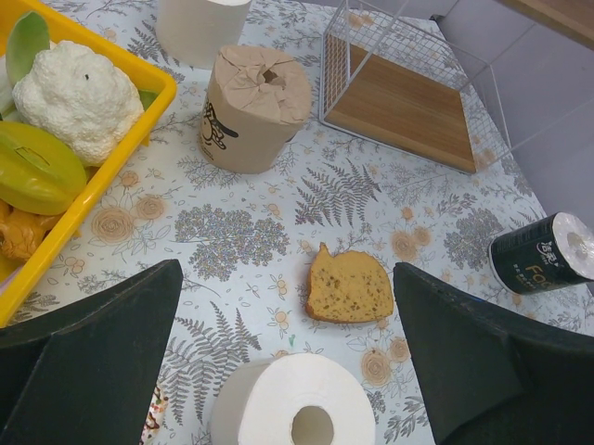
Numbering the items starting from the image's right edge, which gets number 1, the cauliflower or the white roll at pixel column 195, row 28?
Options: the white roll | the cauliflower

the white roll

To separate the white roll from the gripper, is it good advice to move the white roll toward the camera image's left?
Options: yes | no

yes

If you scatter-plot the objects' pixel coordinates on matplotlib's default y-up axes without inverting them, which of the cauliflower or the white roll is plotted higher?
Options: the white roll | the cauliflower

the cauliflower

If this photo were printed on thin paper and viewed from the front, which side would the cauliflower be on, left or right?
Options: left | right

left

